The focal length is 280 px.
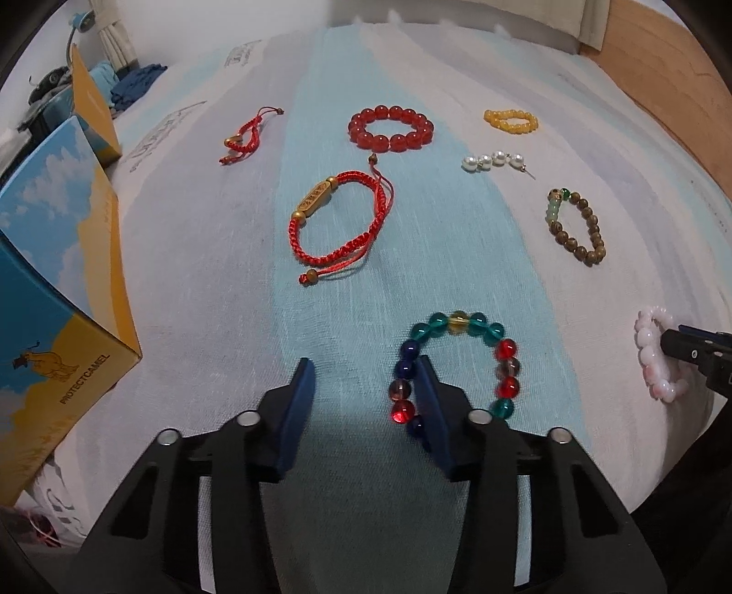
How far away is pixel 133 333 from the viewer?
0.390 ft

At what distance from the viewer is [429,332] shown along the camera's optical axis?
0.119 m

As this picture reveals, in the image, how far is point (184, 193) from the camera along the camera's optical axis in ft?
0.587

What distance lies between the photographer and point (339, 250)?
138 millimetres

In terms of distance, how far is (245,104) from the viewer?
291 mm

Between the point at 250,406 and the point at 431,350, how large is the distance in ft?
0.267

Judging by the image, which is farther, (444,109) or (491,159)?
(444,109)

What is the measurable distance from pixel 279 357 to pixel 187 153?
0.826 ft

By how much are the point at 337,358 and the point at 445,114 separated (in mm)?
259

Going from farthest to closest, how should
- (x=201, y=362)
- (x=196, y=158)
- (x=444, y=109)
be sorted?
(x=444, y=109) → (x=196, y=158) → (x=201, y=362)

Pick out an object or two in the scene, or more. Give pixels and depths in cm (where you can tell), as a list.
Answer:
- blue-and-yellow box (51, 293)
- glass bracelet (458, 370)
- bed (192, 283): 13.6 cm

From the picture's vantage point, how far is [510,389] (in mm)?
103

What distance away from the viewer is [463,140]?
0.654 feet

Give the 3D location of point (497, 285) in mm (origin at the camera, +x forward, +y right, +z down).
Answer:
(130, 67, -7)

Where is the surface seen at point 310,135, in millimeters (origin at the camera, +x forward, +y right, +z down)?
(210, -46, -143)

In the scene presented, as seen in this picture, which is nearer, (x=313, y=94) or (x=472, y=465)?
(x=472, y=465)

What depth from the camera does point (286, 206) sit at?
161mm

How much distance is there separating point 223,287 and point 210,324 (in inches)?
0.84
